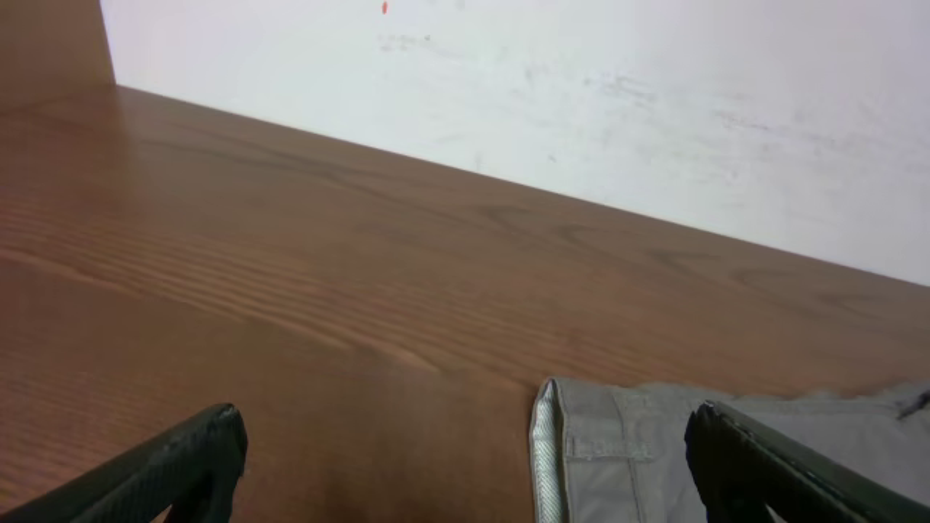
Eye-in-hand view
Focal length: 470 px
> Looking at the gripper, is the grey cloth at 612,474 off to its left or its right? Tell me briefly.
To bring the tool in line with the grey cloth at 612,474, nudge it right.
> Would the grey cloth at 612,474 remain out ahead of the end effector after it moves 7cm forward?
yes
